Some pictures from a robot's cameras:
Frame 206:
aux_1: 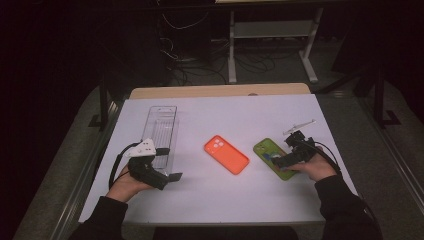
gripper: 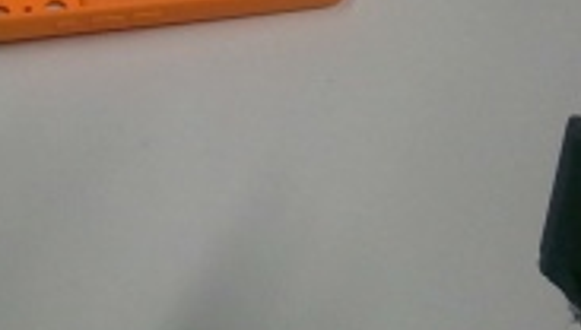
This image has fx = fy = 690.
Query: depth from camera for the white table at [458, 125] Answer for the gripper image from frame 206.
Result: The white table at [458, 125] appears at a camera distance of 25.4 cm.
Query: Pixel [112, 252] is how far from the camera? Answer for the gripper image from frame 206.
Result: The distance between the lens and pixel [112, 252] is 19.0 cm.
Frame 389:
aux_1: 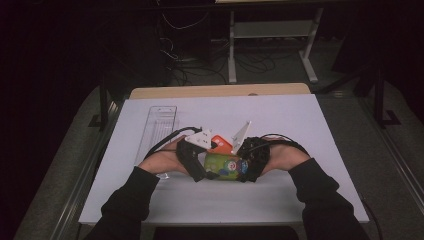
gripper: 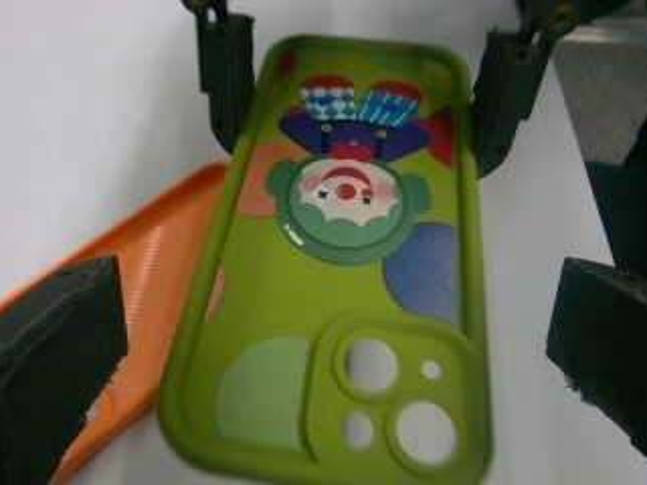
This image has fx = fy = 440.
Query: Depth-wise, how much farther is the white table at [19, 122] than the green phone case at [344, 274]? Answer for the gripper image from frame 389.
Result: The range offset of the white table at [19, 122] beyond the green phone case at [344, 274] is 13.8 cm.
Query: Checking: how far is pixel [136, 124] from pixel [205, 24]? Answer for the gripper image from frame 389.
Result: The distance of pixel [136, 124] from pixel [205, 24] is about 15.0 cm.
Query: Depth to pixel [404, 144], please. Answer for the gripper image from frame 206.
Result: The camera's distance to pixel [404, 144] comes out to 24.2 cm.
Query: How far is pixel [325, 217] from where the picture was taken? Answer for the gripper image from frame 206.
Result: The z-distance from the camera to pixel [325, 217] is 21.7 cm.
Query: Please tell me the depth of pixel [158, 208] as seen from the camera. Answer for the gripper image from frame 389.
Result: The estimated depth of pixel [158, 208] from the camera is 20.9 cm.
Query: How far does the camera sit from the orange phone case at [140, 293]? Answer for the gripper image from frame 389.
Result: The orange phone case at [140, 293] is at a depth of 19.2 cm.
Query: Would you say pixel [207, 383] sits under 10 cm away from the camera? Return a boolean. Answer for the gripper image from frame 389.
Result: true
